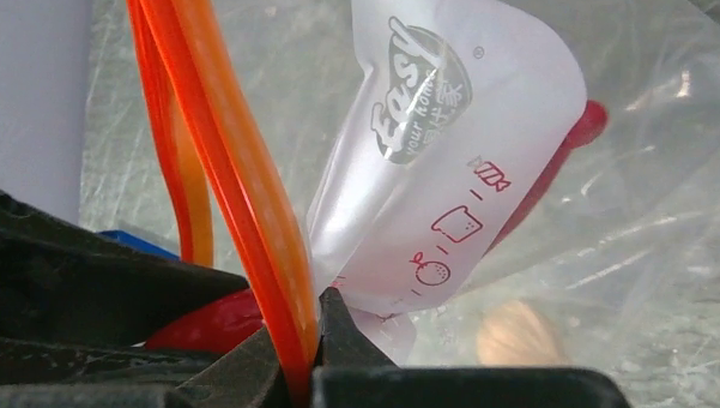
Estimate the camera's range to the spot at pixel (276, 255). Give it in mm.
The spot at pixel (276, 255) sits about 86 millimetres away.
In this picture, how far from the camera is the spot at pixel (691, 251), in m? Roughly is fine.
0.29 metres or so.
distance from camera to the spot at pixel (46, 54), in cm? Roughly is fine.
I'd say 64 centimetres.
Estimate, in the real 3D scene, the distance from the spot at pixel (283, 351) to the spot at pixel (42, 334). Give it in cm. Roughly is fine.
Looks like 9 centimetres.
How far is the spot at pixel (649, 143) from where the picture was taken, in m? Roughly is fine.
0.31 metres from the camera.
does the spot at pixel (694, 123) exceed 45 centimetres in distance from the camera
no
